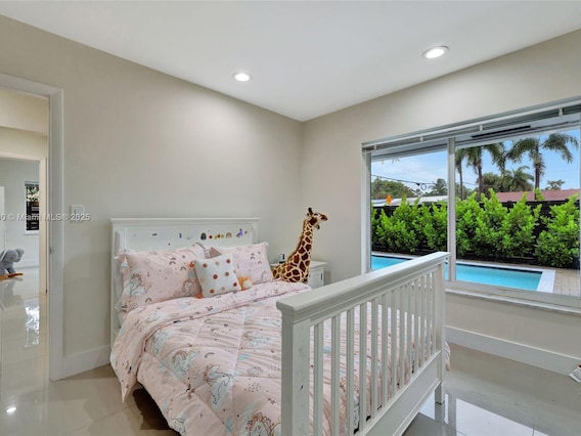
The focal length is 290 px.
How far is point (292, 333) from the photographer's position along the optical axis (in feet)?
2.71

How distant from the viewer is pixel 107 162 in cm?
235

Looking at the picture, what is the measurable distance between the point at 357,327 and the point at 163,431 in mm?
1239

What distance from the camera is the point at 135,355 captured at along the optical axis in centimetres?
166

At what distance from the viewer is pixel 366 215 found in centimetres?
348

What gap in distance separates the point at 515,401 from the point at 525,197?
1.63 metres

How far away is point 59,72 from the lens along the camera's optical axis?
2.14m

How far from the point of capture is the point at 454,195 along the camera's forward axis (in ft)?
9.51

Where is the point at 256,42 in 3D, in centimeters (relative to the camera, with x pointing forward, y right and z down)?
(218, -26, -133)

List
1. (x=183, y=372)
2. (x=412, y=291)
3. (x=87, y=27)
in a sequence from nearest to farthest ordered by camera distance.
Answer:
(x=183, y=372)
(x=412, y=291)
(x=87, y=27)

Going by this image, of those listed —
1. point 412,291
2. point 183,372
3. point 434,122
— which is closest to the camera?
point 183,372

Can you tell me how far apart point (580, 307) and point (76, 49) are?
14.1ft

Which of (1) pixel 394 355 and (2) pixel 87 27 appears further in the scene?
(2) pixel 87 27

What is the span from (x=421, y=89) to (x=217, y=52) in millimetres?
1967

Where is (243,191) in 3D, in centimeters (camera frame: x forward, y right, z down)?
(332, -54, -30)

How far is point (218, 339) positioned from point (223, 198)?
1.82 metres

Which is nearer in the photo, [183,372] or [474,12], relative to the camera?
[183,372]

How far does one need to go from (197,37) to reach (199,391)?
2.29 metres

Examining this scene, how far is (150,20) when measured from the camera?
6.41 feet

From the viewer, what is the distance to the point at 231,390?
113 cm

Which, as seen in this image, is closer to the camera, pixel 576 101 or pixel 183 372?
pixel 183 372

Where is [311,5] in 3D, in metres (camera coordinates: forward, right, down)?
(1.81, 0.13, -1.33)

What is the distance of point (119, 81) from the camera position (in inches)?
94.8
